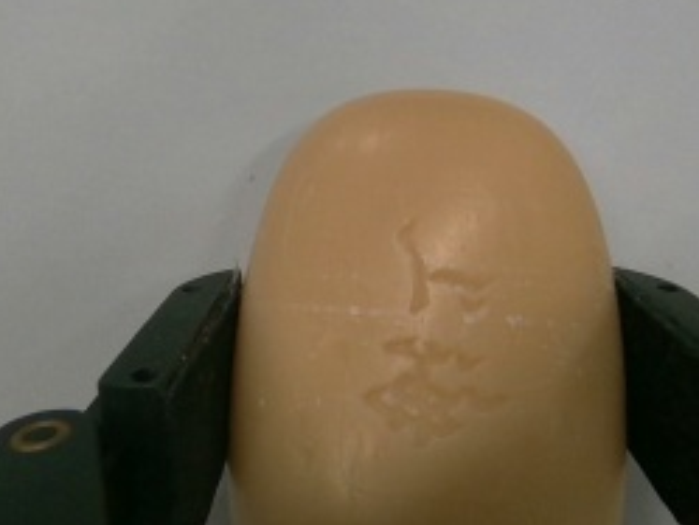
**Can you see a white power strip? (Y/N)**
N

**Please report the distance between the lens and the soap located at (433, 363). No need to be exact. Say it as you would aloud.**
Seven centimetres

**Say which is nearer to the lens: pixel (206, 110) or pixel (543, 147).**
Pixel (543, 147)

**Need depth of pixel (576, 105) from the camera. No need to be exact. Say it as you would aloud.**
Twelve centimetres

